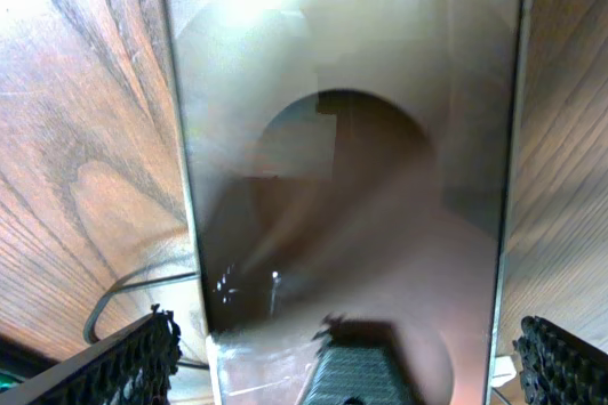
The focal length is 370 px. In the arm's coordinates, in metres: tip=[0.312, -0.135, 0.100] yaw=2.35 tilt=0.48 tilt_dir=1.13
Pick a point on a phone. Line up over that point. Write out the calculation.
Phone: pixel (348, 103)
Going straight down, the gripper lands at: (353, 337)
Offset right in the picture ≈ 0.004 m
Offset up in the picture ≈ 0.048 m
Picture right, in the arm's axes = (cos(yaw), sin(yaw)) = (cos(2.35), sin(2.35)) = (-0.703, 0.711)
Picture up, in the arm's axes = (-sin(yaw), cos(yaw)) = (-0.711, -0.703)
Move = offset right × picture right + offset up × picture up = 0.004 × (-0.703, 0.711) + 0.048 × (-0.711, -0.703) = (-0.037, -0.031) m
Goal = tip + move = (0.312, -0.135) + (-0.037, -0.031) = (0.275, -0.166) m
Distance to move = √((-0.037)² + (-0.031)²) = 0.048 m
Lined up to begin with (within 0.02 m)? 0.048 ≥ 0.02, so no
